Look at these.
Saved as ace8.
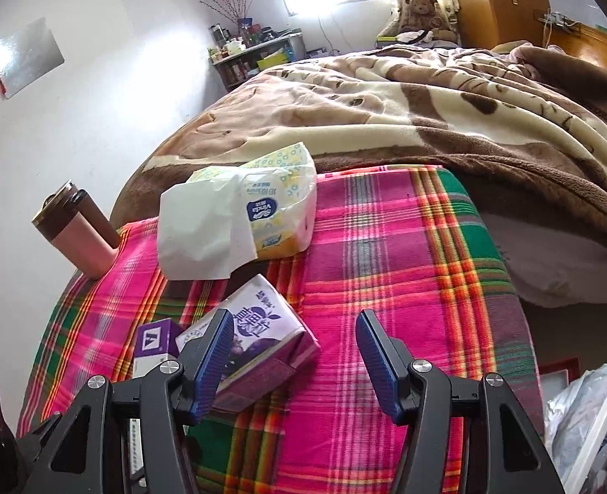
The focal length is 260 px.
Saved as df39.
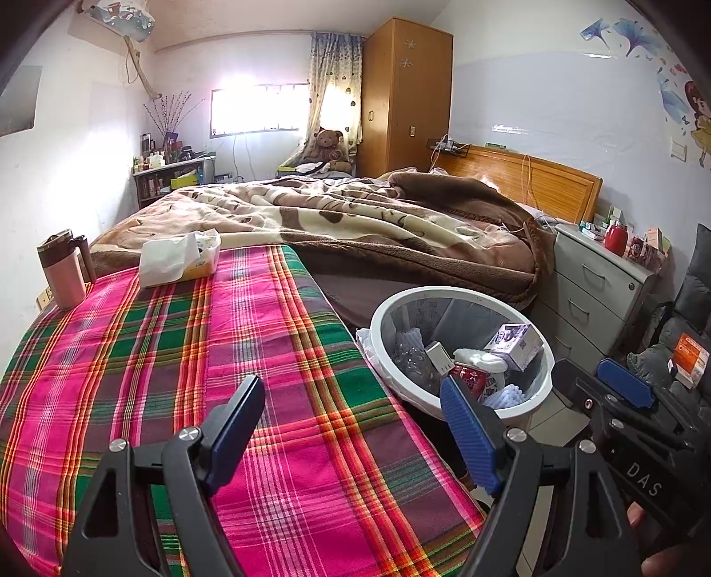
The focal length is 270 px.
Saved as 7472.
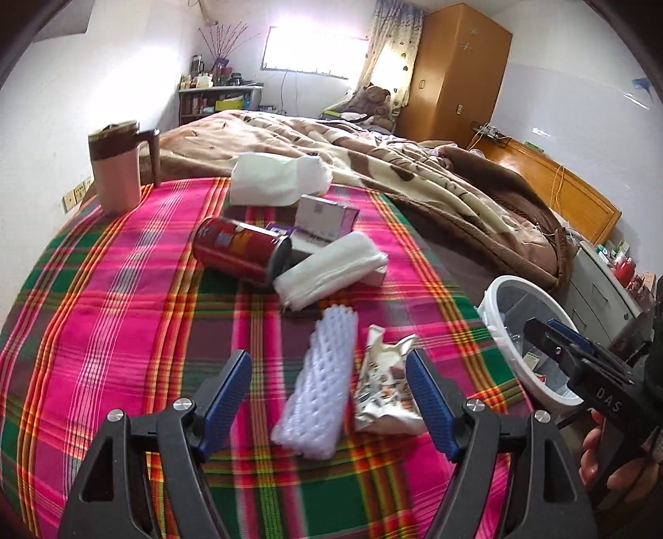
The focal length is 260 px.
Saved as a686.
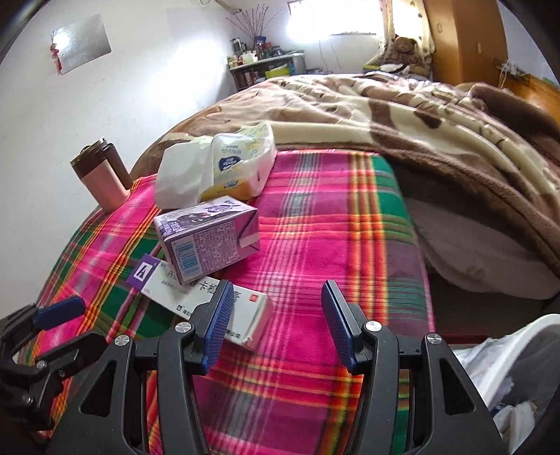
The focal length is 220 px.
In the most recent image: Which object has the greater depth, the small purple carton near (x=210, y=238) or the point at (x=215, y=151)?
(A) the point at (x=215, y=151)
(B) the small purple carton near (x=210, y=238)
A
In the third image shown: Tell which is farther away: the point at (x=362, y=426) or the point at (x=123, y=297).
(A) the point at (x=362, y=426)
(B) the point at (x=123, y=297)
B
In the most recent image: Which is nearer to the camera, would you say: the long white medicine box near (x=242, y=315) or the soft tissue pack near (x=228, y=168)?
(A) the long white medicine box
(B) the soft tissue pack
A
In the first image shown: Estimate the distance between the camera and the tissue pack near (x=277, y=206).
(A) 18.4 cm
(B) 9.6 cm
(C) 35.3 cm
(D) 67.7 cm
A
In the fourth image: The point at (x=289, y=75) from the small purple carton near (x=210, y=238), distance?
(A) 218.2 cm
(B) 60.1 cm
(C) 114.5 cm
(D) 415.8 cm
A
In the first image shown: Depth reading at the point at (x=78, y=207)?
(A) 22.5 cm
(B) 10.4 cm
A
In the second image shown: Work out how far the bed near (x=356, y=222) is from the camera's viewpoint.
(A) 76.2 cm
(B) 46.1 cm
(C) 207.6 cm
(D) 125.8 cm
A
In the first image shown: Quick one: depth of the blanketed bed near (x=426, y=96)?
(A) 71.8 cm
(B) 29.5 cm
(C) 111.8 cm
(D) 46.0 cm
D
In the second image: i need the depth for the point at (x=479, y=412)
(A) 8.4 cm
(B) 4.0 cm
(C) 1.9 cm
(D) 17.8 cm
A
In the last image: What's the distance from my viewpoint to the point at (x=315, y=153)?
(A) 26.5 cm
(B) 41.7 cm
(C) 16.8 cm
A
